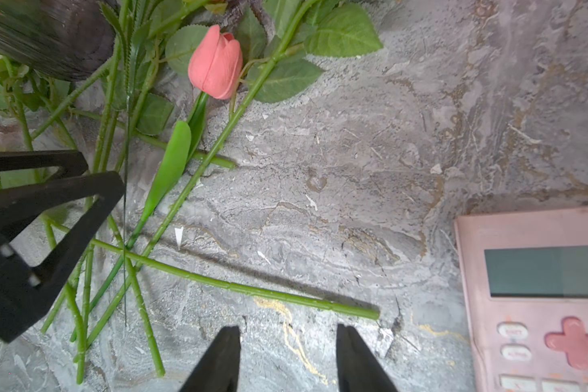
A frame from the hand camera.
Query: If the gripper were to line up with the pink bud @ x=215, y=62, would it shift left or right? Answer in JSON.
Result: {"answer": "left"}
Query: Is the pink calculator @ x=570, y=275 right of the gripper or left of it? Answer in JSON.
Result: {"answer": "right"}
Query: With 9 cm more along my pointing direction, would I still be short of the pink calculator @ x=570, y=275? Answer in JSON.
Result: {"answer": false}
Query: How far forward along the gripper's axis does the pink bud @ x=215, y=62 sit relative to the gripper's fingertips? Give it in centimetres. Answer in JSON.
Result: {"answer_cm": 14}
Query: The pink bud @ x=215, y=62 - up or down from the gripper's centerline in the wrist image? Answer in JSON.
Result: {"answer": "up"}
